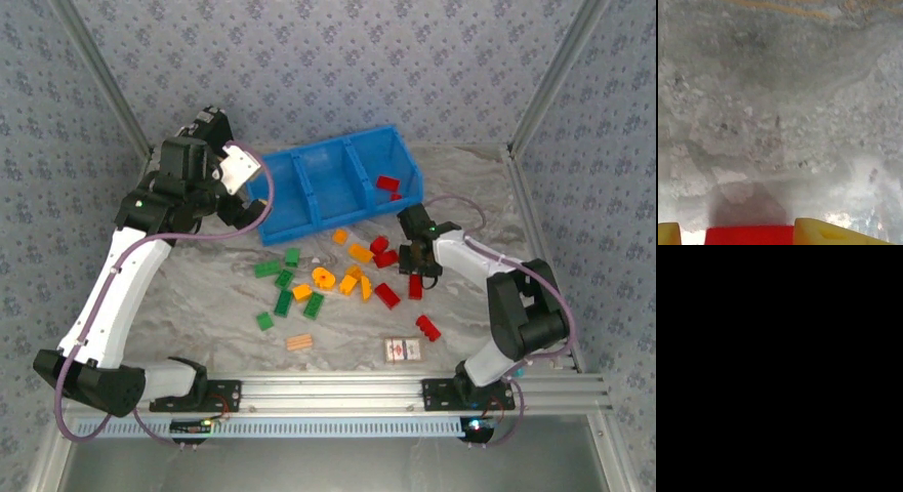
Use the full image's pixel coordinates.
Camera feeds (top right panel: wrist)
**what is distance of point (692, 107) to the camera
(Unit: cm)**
Approx. 11.3 centimeters

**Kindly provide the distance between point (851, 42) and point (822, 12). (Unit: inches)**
Approx. 0.5 inches

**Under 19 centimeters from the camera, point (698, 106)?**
Yes

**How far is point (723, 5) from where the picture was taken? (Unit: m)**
Approx. 0.107 meters

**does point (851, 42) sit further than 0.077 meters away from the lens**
Yes

